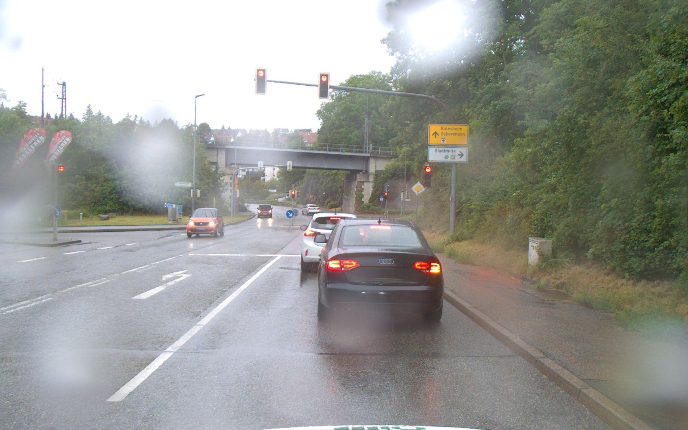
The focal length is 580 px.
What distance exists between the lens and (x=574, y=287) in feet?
37.2

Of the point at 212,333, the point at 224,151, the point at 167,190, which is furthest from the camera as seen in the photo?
the point at 224,151

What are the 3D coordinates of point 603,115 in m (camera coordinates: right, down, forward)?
(5.01, -1.80, 11.41)

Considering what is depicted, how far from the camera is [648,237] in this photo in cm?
974

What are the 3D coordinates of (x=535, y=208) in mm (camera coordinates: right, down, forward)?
(4899, -76, 15223)

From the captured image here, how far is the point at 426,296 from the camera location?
7399 millimetres

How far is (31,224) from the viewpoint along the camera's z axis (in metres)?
37.0

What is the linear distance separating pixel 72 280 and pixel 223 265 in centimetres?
431

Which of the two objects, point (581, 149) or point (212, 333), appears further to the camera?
point (581, 149)

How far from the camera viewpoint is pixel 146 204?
61485 mm

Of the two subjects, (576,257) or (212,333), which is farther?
(576,257)

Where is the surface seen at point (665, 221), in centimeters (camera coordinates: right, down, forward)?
(506, 15, 927)

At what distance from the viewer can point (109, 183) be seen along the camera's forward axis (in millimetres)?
60472

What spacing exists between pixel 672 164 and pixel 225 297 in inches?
298

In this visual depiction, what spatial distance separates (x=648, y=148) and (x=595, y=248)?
222cm

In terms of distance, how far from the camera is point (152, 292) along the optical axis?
10.6 metres

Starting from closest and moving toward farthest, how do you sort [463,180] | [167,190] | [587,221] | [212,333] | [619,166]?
[212,333] → [619,166] → [587,221] → [463,180] → [167,190]

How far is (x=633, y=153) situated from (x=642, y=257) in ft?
5.62

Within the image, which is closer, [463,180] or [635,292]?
[635,292]

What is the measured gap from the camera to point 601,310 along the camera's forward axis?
30.4 feet

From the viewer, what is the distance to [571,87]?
14.6m

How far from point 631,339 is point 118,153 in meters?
65.8

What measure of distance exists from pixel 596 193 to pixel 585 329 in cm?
522
